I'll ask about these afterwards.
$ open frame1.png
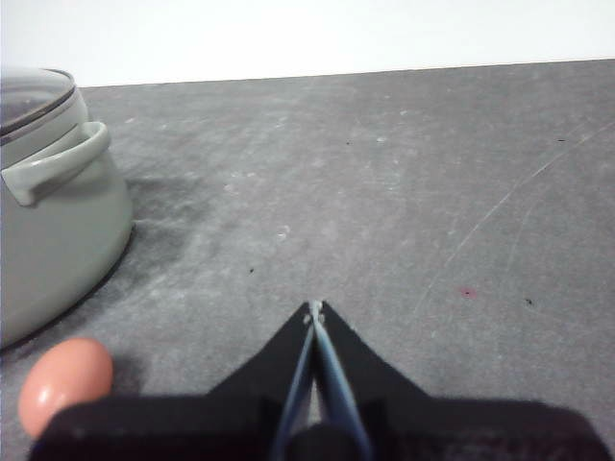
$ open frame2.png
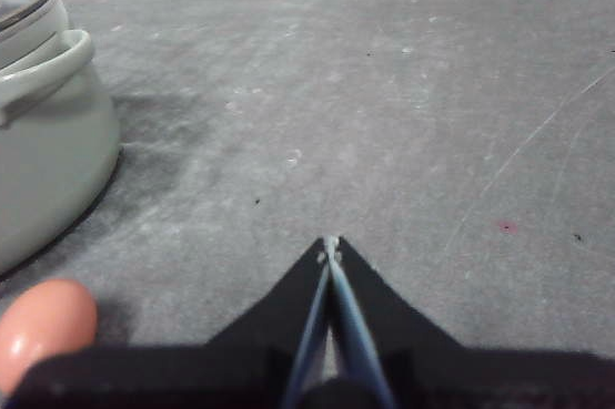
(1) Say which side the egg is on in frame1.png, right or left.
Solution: Left
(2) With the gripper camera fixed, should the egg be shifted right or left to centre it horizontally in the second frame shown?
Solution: Right
